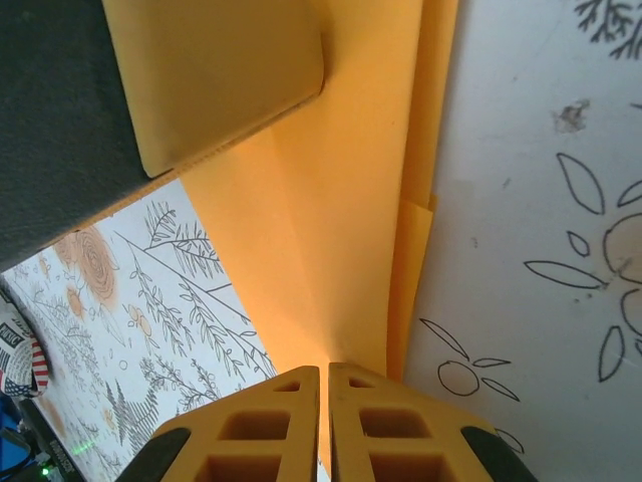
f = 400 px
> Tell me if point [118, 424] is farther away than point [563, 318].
yes
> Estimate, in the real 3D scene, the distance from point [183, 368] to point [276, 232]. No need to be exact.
4 inches
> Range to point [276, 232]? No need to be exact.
4 inches
